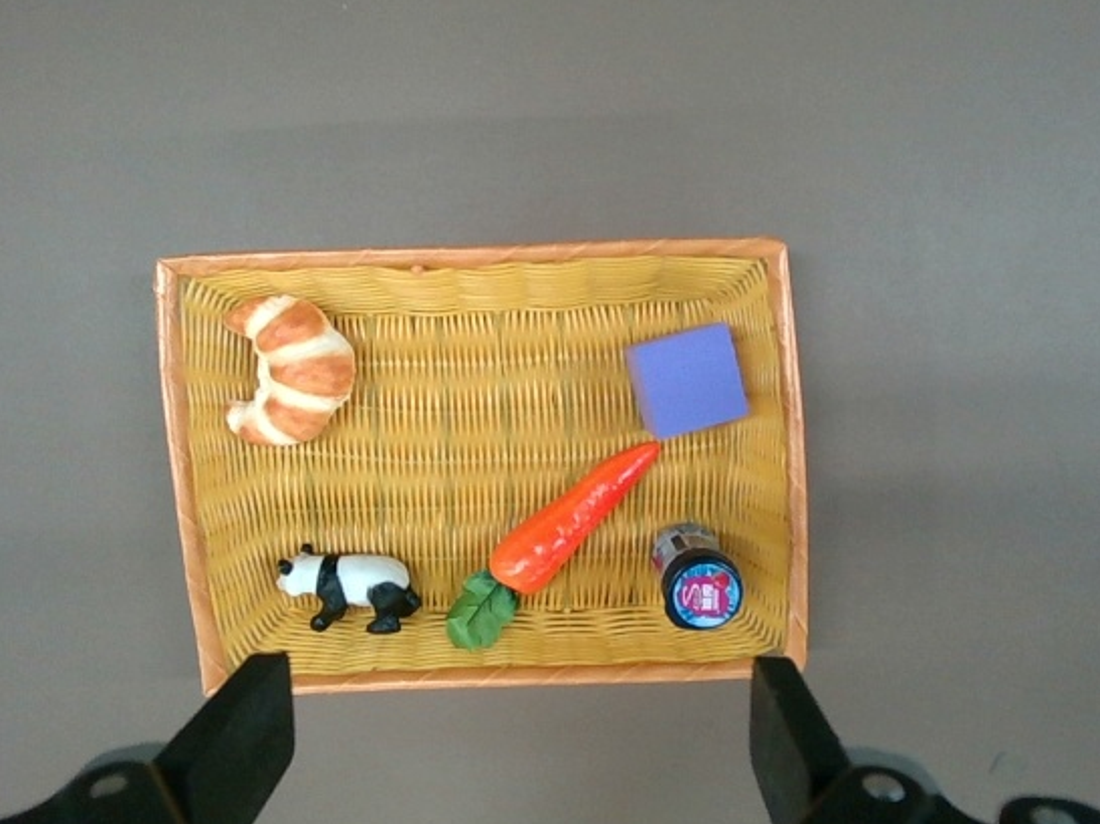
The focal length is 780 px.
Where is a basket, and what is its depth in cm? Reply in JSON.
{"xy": [490, 397], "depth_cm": 55.0}
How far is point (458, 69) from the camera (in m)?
0.535
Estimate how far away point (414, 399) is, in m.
0.549
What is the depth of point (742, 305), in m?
0.518
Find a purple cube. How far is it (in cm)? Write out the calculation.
Pixel: (688, 377)
Endpoints: (637, 395), (738, 367)
Apparent size = sqrt((738 - 637)**2 + (395 - 367)**2) = 105 px
Actual size ~ 6.5 cm
Depth = focal length * actual size / apparent size = 780 * 6.5 / 105 = 48.3 cm
